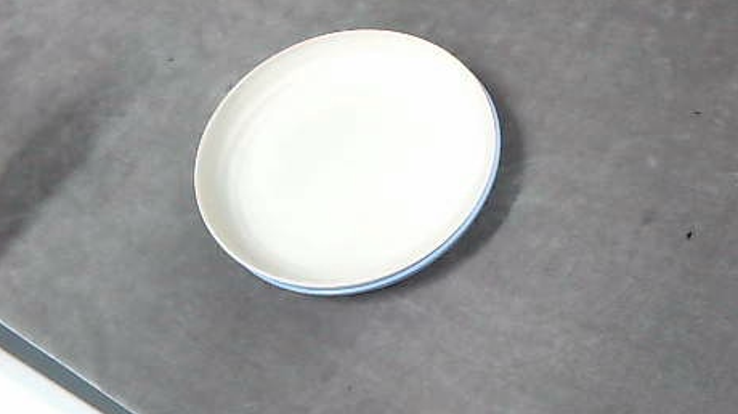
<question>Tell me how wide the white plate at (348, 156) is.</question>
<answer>19.8 centimeters.</answer>
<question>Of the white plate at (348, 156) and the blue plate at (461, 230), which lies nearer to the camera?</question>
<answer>The blue plate.</answer>
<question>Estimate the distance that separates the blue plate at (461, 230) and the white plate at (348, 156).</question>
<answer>11.1 centimeters.</answer>
